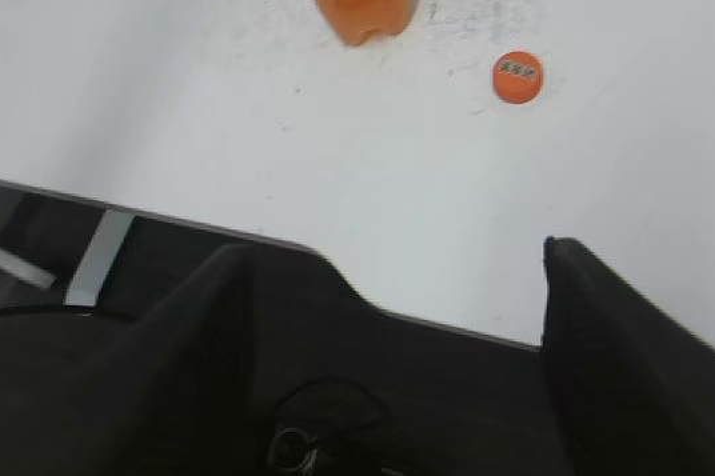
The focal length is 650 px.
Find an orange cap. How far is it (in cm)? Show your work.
Pixel: (519, 74)
Edges: (518, 52), (518, 103)
Span in pixels = 103 − 52 = 51 px
Physical span ≈ 2.9 cm
Depth = focal length × physical span ÷ span in pixels = 650 × 2.9 ÷ 51 = 37.0 cm
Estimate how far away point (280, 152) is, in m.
0.39
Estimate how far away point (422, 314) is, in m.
0.33
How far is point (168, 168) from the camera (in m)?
0.40
